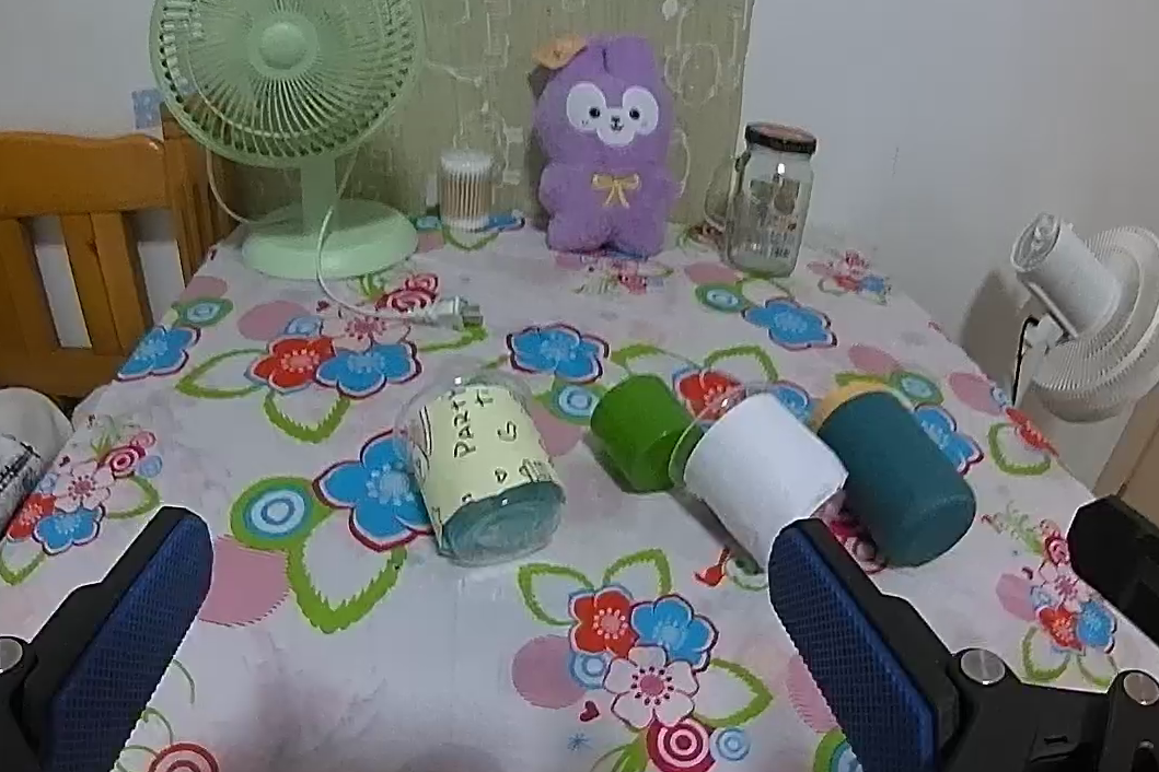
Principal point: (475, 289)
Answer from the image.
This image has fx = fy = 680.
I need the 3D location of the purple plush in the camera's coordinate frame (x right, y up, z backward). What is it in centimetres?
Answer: [11.4, 15.1, -61.8]
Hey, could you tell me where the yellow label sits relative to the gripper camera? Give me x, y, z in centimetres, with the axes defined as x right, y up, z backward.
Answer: [0.0, -6.9, -28.8]
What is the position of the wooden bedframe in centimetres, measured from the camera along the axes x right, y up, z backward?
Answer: [-60.3, 10.7, -69.6]
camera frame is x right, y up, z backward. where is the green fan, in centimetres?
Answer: [-14.2, 17.7, -46.7]
